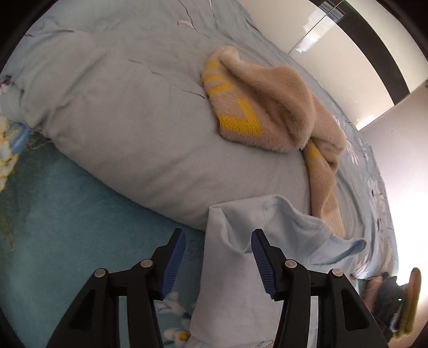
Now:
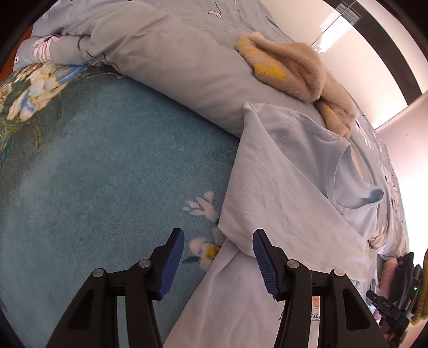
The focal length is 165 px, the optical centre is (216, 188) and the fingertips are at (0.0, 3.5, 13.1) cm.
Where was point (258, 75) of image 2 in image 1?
[224, 134]
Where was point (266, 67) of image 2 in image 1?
[236, 120]
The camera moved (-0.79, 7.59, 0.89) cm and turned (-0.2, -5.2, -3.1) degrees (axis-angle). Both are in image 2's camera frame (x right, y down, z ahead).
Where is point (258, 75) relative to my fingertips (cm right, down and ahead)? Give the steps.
Match in image 1: (224, 134)
Lens distortion: too large to triangulate
Depth by eye ≈ 16.7 cm
Right of the camera ≈ 5.3 cm
Down from the camera ≈ -14.2 cm
Offset = (right, down, depth) - fingertips = (5.3, -14.2, 16.7) - (0.0, 3.5, 13.1) = (5.3, -17.7, 3.6) cm
Would closing now pinch that exact spot? no
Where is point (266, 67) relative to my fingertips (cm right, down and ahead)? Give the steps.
Match in image 1: (236, 120)
Lens distortion: too large to triangulate
Depth by eye ≈ 16.9 cm
Right of the camera ≈ 6.7 cm
Down from the camera ≈ -16.3 cm
Offset = (right, down, depth) - fingertips = (6.7, -16.3, 16.9) - (0.0, 3.5, 13.1) = (6.7, -19.8, 3.8) cm
Would closing now pinch that exact spot? no
